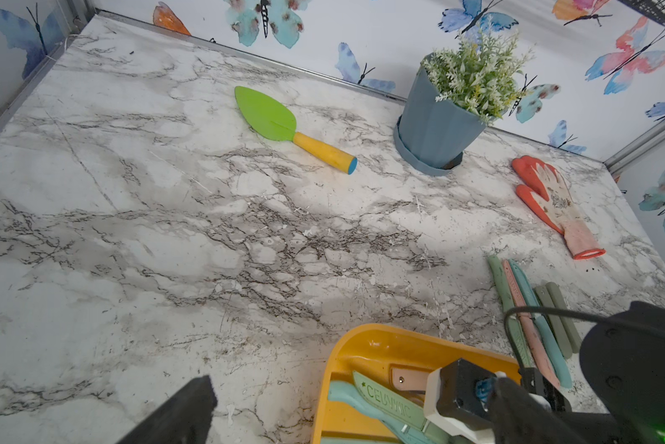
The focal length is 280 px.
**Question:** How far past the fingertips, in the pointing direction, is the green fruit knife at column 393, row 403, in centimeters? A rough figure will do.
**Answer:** 11 cm

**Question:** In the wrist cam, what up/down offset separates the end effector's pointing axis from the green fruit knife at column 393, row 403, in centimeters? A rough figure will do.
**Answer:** 18 cm down

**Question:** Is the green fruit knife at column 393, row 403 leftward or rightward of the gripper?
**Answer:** right

